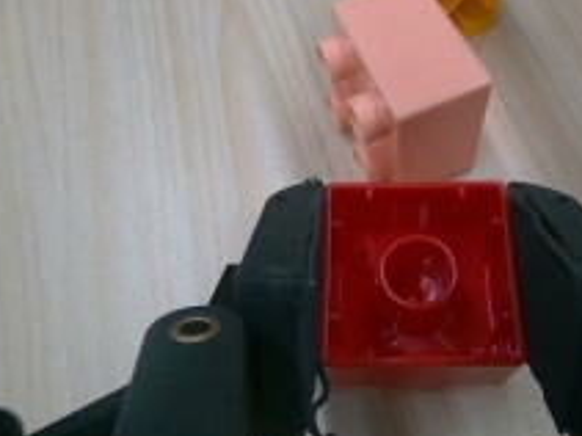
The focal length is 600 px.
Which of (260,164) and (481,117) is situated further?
(260,164)

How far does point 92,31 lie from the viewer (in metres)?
0.17

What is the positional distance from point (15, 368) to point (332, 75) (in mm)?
86

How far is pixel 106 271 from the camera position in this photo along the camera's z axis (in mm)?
134

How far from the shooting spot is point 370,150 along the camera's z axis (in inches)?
4.23

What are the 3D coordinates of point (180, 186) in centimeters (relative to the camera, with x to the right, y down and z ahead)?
(-2.5, -0.7, 14.0)

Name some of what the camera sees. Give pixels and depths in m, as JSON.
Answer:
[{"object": "pink brick", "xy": [406, 73], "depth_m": 0.106}]

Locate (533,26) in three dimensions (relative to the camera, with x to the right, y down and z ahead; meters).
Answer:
(0.062, -0.049, 0.145)

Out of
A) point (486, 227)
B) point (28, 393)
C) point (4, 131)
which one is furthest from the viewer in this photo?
point (4, 131)

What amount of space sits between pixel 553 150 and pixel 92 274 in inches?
4.12

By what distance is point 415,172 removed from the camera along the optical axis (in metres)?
0.11

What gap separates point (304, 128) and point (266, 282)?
0.248 ft

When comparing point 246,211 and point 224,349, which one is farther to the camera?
point 246,211

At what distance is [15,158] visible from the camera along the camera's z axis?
0.15 metres

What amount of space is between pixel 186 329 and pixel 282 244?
17 millimetres

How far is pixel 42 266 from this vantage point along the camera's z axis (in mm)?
137

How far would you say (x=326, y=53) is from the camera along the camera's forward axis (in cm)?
11.7

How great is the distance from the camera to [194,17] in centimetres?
16.3
